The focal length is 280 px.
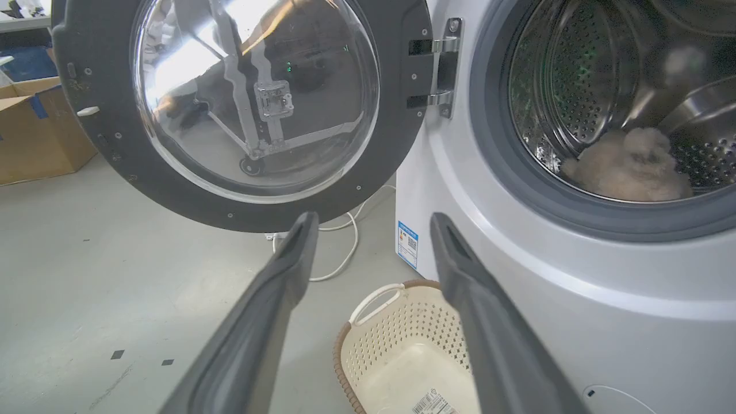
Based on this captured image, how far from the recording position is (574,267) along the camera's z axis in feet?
1.204

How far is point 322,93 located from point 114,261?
886 mm

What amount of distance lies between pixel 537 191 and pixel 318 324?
0.497 m

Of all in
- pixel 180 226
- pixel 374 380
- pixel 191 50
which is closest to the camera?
pixel 191 50

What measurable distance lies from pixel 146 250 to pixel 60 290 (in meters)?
0.221

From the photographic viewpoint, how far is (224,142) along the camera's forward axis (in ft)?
1.130

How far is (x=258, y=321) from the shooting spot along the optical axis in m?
0.067

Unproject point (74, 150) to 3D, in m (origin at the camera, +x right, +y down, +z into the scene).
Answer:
(-1.380, -0.256, 1.267)

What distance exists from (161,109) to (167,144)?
4.1 cm

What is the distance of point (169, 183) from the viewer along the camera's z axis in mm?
383

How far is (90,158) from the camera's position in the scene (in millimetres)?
1387

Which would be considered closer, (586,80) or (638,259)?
(638,259)

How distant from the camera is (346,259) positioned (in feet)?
2.524

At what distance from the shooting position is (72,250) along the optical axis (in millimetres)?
852

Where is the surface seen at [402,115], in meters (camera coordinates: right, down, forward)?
(0.055, -0.134, 0.425)

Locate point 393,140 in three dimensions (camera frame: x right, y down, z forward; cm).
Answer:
(4.2, -10.1, 44.2)

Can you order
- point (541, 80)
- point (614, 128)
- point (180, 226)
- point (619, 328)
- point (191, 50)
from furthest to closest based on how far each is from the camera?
point (180, 226), point (541, 80), point (614, 128), point (619, 328), point (191, 50)

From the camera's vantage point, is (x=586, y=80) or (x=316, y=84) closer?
(x=316, y=84)

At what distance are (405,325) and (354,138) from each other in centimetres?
37.3

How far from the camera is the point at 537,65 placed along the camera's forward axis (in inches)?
24.74

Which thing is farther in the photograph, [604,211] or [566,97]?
[566,97]

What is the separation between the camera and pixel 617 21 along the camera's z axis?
0.505 meters

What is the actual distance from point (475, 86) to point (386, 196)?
647mm
